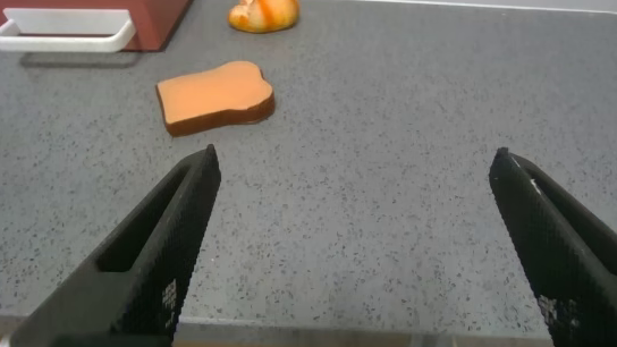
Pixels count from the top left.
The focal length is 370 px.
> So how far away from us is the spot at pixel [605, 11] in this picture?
About 0.609 m.
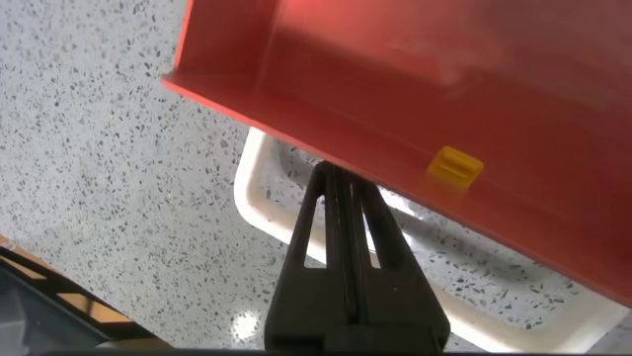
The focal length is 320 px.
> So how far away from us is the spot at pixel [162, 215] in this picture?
About 0.211 m.
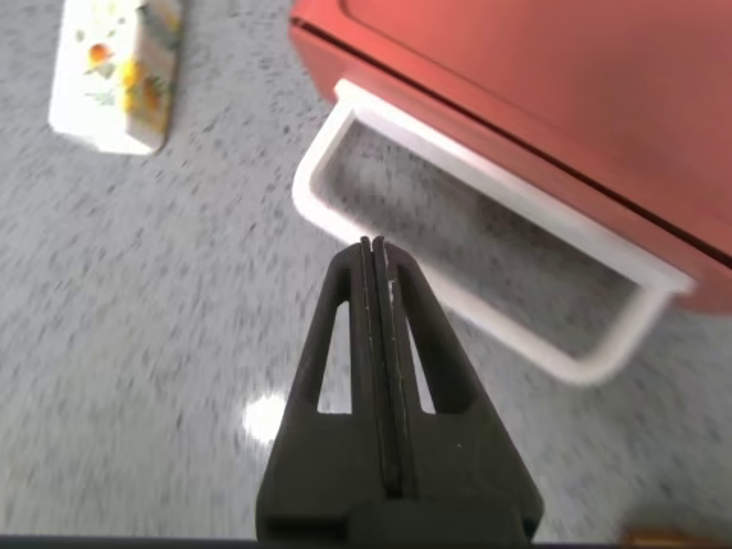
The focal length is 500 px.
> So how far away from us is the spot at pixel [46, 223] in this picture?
About 0.270 m.
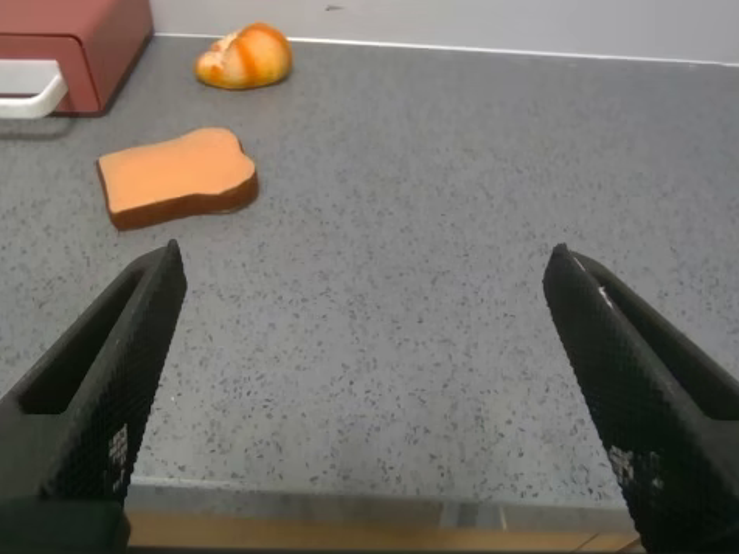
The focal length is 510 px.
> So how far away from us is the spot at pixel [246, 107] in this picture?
About 0.506 m.
